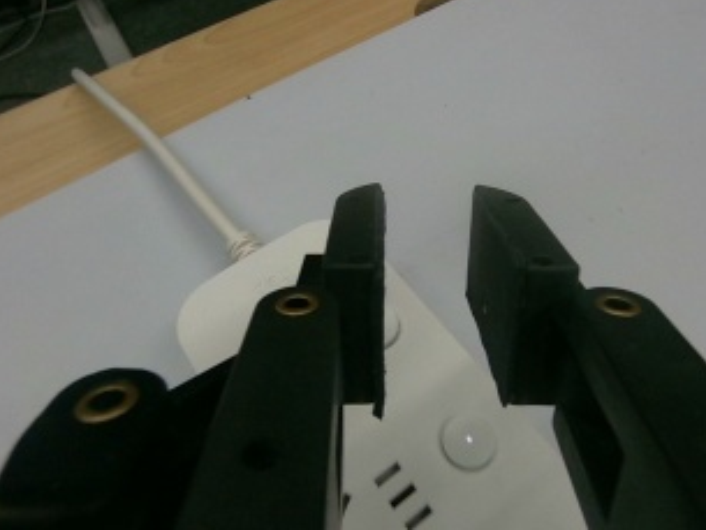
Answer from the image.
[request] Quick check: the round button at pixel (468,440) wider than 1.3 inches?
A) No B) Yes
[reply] A
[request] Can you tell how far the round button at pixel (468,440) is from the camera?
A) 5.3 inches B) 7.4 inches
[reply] A
